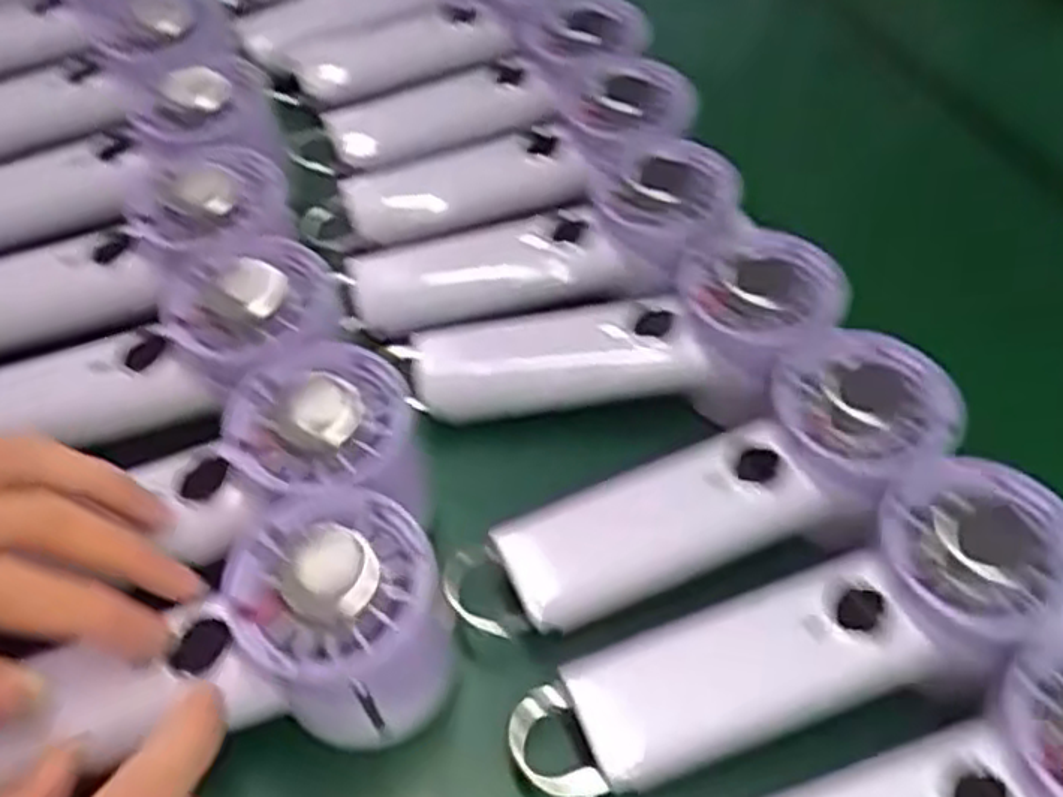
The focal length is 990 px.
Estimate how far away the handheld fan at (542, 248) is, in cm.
44.9
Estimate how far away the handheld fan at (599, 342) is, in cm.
41.7
